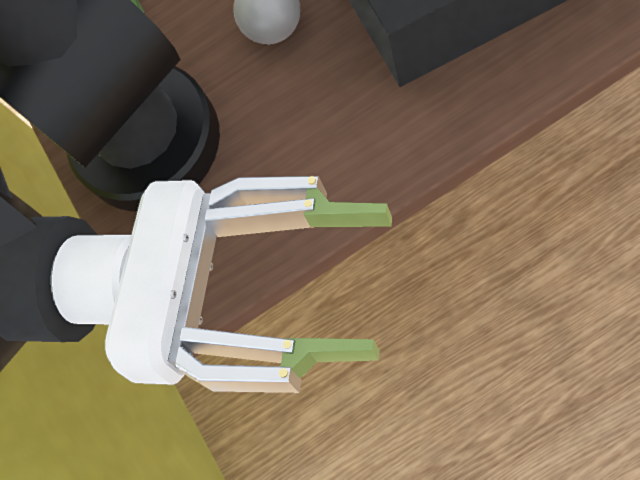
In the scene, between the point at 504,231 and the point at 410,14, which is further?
the point at 504,231

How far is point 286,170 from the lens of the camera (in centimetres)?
68.5

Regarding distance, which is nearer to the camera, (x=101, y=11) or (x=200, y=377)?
(x=200, y=377)

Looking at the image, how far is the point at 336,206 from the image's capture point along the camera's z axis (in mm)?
453

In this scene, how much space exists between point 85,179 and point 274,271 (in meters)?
0.174

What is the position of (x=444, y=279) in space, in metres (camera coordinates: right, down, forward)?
(0.203, 0.064, 1.348)

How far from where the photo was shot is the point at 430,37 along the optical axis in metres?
0.640

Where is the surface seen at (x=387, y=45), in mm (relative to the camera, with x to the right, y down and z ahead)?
(52, -150, 639)

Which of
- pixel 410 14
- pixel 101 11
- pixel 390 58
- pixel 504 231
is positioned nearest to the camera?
pixel 101 11

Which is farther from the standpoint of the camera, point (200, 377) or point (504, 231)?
point (504, 231)

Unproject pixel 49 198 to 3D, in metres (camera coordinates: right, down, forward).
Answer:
(-0.445, -0.068, 1.362)

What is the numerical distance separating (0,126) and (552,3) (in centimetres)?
98.1

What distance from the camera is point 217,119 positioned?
27.76 inches

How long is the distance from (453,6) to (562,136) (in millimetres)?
826

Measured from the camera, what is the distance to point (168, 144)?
0.673m

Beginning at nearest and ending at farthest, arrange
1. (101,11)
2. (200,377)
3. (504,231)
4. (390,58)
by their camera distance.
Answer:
(200,377) < (101,11) < (390,58) < (504,231)

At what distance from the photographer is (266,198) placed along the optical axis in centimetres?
47.9

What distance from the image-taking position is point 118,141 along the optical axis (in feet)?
2.066

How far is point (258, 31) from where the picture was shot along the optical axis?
27.05 inches

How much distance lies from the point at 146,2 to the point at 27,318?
40.3 centimetres

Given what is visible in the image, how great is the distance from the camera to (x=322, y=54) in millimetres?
712

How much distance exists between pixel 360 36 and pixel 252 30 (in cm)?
9.3

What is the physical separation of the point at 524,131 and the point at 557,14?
4.15 inches
